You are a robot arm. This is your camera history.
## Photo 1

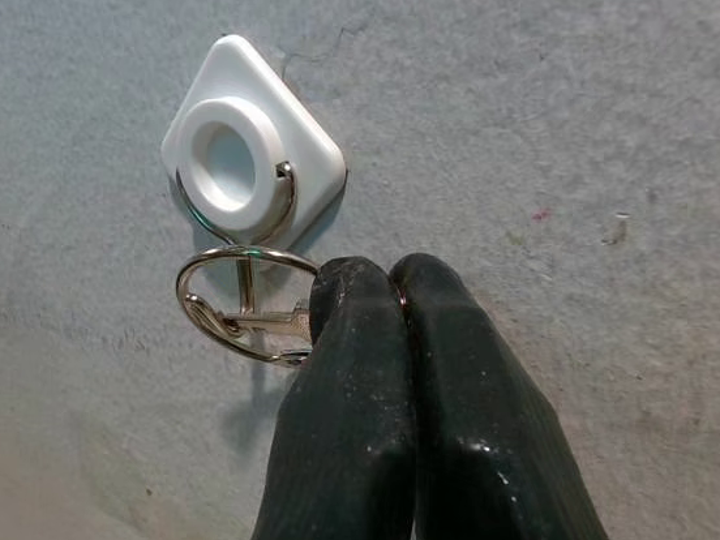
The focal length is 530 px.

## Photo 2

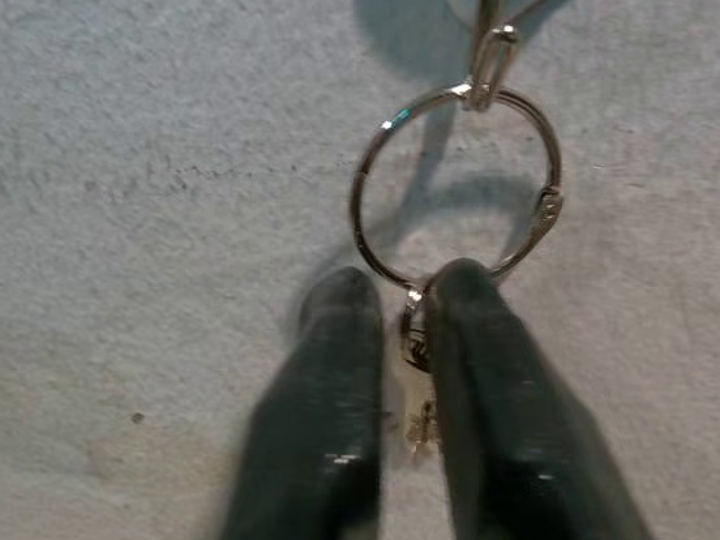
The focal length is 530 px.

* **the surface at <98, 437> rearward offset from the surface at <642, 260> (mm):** 43
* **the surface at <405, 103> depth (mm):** 95
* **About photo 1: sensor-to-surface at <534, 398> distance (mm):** 70
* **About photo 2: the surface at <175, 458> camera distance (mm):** 149
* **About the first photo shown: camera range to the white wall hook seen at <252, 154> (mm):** 114
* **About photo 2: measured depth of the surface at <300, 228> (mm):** 110
